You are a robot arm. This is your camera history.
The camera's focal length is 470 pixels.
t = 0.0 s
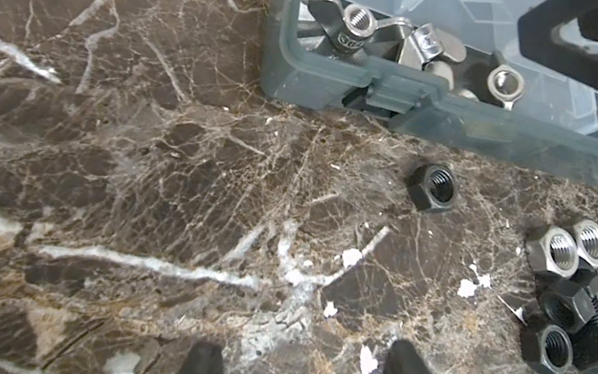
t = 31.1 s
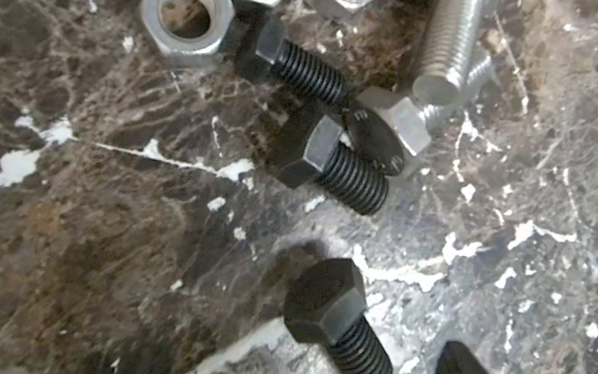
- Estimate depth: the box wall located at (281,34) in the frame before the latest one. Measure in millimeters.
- The depth of the box wall located at (281,34) in the frame before the latest one is 173 millimetres.
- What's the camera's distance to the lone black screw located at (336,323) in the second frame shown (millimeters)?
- From the lens, the lone black screw located at (336,323) in the second frame shown is about 126 millimetres away.
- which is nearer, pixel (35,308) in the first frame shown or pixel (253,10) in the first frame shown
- Of pixel (35,308) in the first frame shown and pixel (253,10) in the first frame shown, the lower depth value goes to pixel (35,308) in the first frame shown.
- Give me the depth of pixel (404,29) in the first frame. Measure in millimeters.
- Along the camera's viewing axis, pixel (404,29) in the first frame is 229 millimetres out.
